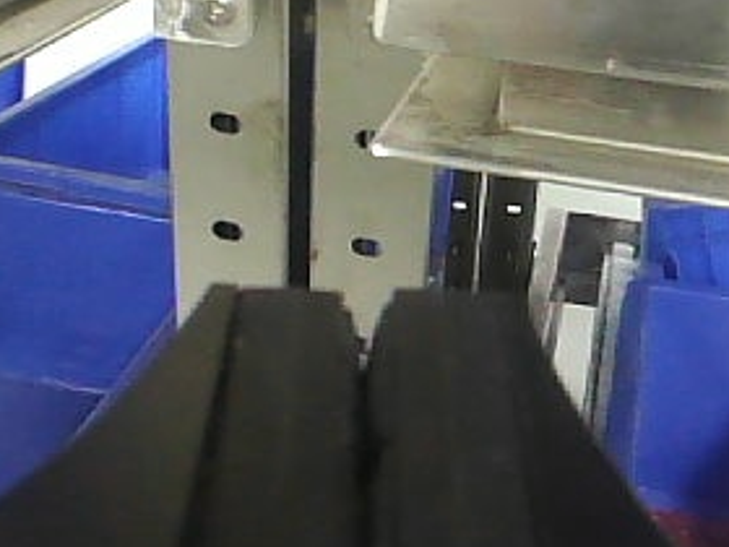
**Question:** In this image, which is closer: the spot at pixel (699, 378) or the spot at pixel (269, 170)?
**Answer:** spot at pixel (269, 170)

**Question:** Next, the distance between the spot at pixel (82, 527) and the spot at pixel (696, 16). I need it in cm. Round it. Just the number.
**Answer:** 25

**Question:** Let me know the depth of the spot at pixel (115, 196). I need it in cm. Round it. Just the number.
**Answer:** 104

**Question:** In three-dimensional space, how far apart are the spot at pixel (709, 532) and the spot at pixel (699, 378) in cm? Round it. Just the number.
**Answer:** 12

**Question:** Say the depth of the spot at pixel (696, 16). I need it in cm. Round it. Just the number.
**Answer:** 29

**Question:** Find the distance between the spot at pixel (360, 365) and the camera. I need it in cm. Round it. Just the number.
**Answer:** 11

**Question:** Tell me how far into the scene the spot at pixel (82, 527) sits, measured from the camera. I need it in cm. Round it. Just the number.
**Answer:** 8

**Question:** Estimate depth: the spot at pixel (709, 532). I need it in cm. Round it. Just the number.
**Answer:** 105

